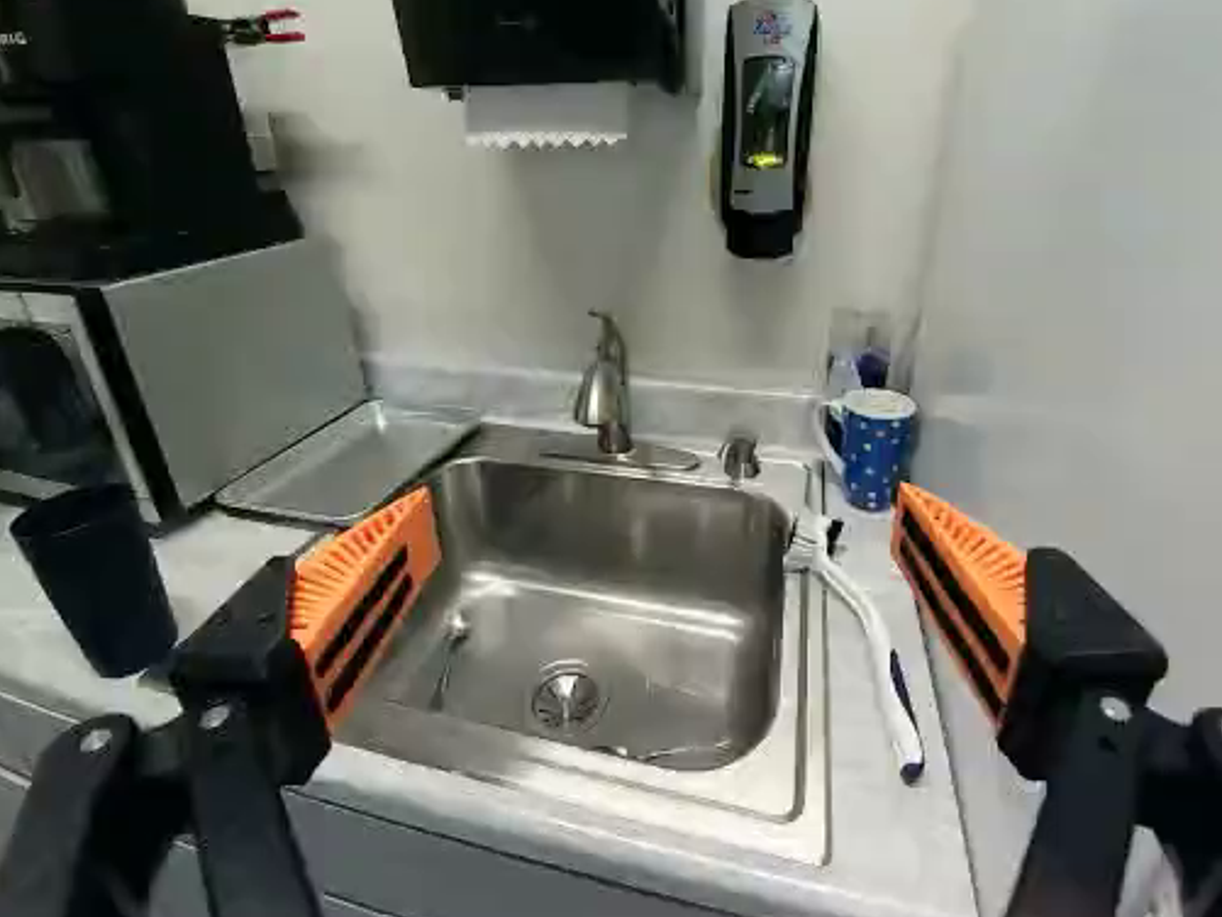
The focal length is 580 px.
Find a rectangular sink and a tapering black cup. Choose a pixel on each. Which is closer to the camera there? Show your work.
Rectangular sink: at (611, 591), depth ≈ 89.9 cm
Tapering black cup: at (96, 581), depth ≈ 51.6 cm
Compare the depths: 51.6 < 89.9
Closer: tapering black cup
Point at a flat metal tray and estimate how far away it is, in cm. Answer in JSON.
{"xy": [354, 459], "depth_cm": 90.8}
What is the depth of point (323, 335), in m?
0.949
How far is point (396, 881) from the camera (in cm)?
48.2
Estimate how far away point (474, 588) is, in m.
0.922
